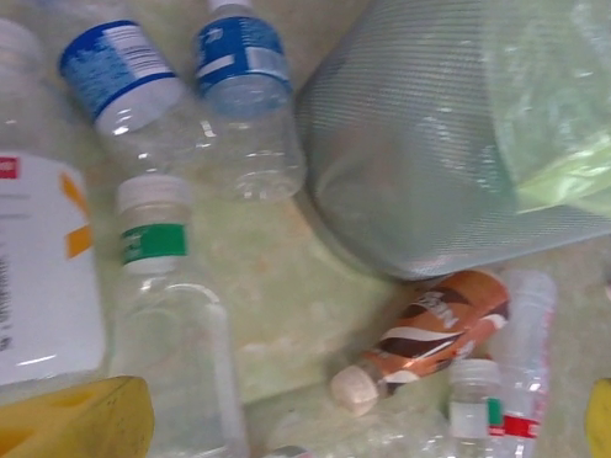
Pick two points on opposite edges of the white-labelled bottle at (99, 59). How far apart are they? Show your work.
Physical size ≈ 5.2 cm
Edges: (68, 83), (142, 29)
Apparent size = √((142 − 68)² + (83 − 29)²) = 92 px
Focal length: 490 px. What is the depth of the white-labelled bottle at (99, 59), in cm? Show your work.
Distance = focal length × physical size ÷ apparent size = 490 × 5.2 ÷ 92 = 27.7 cm
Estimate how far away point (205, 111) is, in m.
0.30
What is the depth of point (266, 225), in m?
0.36
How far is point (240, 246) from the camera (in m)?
0.34
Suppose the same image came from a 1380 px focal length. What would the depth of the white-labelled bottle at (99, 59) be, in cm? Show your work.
Distance = focal length × physical size ÷ apparent size = 1380 × 5.2 ÷ 92 = 78.0 cm
